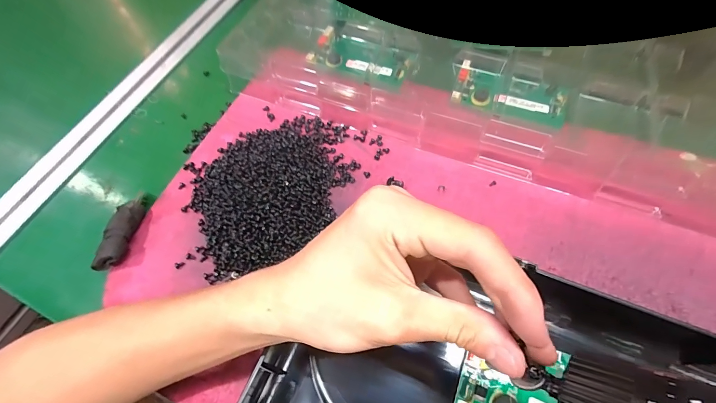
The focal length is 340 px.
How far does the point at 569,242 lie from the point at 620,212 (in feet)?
0.174

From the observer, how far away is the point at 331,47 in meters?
0.358

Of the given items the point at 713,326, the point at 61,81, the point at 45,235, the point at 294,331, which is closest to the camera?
the point at 294,331

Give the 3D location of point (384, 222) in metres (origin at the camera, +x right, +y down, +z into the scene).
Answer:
(0.011, 0.009, 0.136)

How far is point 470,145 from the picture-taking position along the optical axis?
30.2cm

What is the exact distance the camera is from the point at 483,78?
344mm

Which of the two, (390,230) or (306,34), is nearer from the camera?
(390,230)

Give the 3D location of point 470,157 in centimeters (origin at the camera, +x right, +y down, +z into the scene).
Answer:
(10.0, -3.9, 29.8)

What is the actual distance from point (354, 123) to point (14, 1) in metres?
0.890

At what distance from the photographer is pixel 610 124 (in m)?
0.302

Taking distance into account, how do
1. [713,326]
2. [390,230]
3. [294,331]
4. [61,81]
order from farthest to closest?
[61,81] > [713,326] > [294,331] > [390,230]

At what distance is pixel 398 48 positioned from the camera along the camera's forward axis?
14.05 inches

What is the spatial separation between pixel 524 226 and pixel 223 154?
0.265 m

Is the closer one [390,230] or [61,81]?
[390,230]

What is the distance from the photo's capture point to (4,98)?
0.838 metres

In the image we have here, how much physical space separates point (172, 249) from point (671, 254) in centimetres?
38.9

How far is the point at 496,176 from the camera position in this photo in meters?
0.291

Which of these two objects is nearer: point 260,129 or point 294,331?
point 294,331

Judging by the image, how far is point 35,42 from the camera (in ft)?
2.745

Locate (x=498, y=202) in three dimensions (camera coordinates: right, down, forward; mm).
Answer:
(117, 1, 281)

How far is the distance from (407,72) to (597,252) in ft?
0.776

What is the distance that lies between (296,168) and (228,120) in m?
0.097

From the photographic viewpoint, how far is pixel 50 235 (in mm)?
313
